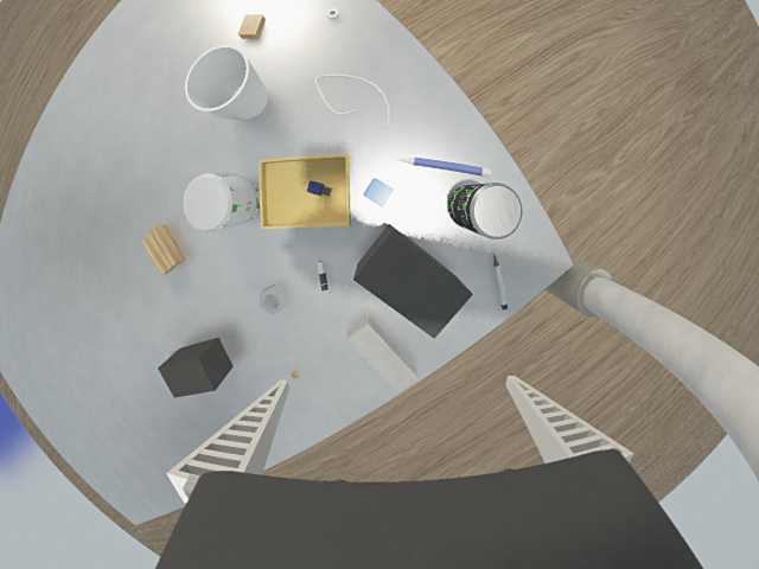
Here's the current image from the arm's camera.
the cube near x=378, y=192 position wrt fingertips - 0.1 inches left, then 2.8 inches up, then 13.1 inches forward
Wrist camera up/down from the gripper's centerline toward the spot at x=414, y=213 - up
L/R of the tray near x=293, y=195 w.r.t. gripper - left
fingertip-to-box near x=412, y=281 lateral offset - 1.4 inches right
